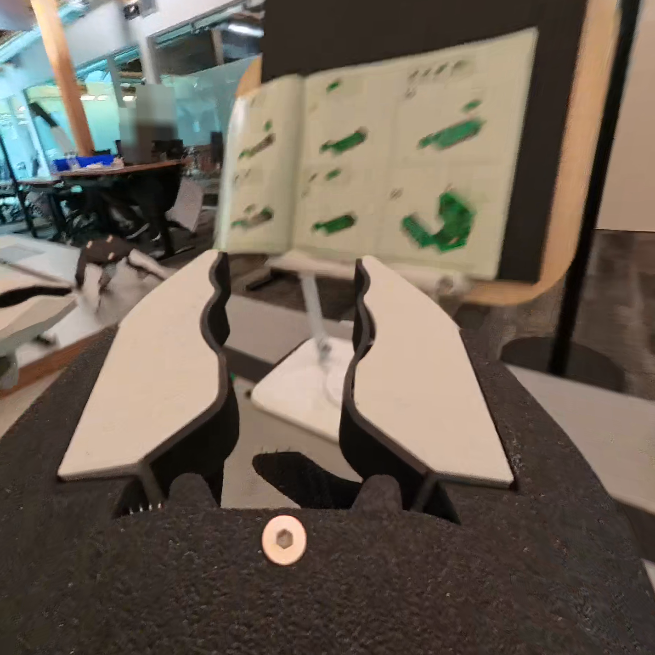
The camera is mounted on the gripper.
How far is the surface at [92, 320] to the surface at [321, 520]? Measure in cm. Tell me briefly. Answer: As the crow flies, the surface at [92, 320] to the surface at [321, 520] is 65.5cm.
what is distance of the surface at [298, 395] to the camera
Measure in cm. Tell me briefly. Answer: The range from the camera to the surface at [298, 395] is 44.3cm.
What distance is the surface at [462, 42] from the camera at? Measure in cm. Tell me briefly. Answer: The surface at [462, 42] is at a depth of 27.3cm.
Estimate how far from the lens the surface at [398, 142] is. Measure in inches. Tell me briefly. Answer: The surface at [398, 142] has a depth from the camera of 12.1in.
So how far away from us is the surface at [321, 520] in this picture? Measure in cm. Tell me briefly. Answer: The surface at [321, 520] has a depth from the camera of 5.6cm.
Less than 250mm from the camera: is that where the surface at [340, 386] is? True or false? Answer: False.
